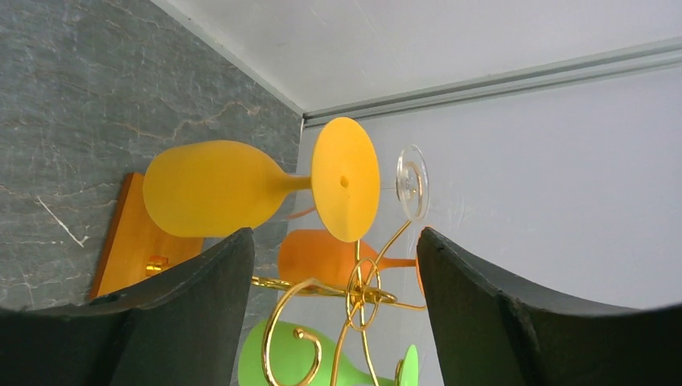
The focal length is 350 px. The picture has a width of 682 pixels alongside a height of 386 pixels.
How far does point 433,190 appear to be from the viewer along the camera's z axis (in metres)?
0.611

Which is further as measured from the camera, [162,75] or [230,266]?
[162,75]

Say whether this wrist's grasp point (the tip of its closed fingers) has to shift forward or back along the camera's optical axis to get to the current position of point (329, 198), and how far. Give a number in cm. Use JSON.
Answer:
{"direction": "forward", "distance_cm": 4.7}

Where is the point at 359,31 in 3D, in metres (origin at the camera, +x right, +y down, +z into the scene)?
(0.031, -0.247, 0.528)

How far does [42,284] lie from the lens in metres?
0.354

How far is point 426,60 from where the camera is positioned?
0.574 metres

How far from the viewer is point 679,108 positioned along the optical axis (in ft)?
1.522

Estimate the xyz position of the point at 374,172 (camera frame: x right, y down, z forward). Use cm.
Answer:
(2.4, -1.5, 24.0)

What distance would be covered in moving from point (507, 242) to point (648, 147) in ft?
0.732

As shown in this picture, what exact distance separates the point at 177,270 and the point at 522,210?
1.776 ft

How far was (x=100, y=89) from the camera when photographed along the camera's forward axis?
16.11 inches

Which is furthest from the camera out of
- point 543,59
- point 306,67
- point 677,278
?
point 306,67

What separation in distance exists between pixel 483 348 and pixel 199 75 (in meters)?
0.556

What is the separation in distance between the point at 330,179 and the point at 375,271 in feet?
0.414

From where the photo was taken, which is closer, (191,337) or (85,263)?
(191,337)

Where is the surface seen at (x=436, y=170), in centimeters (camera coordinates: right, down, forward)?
(17.3, -4.2, 62.0)

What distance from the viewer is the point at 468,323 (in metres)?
0.092

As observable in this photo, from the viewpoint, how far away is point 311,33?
0.541m

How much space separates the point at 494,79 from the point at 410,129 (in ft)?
0.548

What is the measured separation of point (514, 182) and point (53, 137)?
610 millimetres

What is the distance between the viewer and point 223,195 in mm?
240

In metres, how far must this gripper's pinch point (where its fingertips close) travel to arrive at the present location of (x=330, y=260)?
0.232

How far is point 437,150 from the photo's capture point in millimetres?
628

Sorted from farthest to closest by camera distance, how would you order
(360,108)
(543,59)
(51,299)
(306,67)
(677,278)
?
(360,108), (306,67), (543,59), (677,278), (51,299)

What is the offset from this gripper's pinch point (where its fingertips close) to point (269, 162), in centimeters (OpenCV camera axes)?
(-4.9, -4.0, 10.5)

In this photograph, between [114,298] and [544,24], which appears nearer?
[114,298]

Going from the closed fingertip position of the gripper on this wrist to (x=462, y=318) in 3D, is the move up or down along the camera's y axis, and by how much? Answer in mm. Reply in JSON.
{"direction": "down", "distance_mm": 18}
